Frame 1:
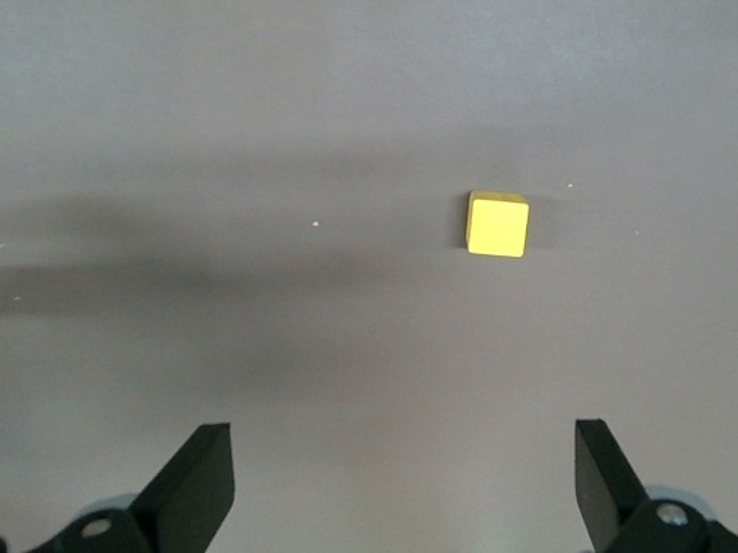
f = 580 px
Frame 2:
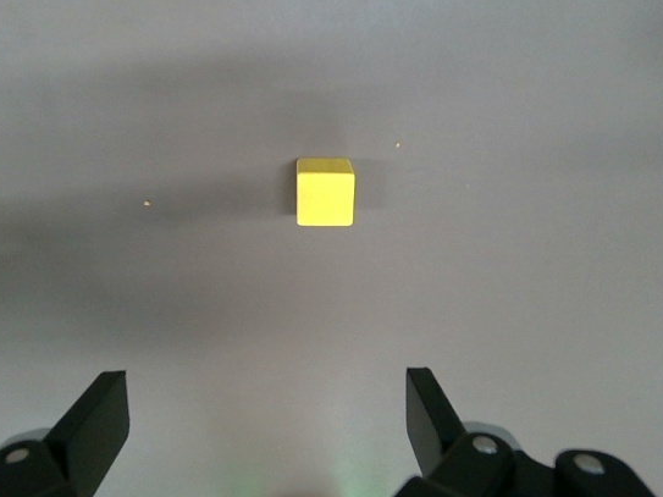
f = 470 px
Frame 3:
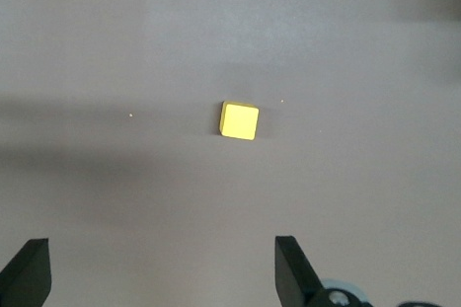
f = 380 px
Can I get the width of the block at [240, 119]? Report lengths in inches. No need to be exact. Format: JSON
{"result_in": 2}
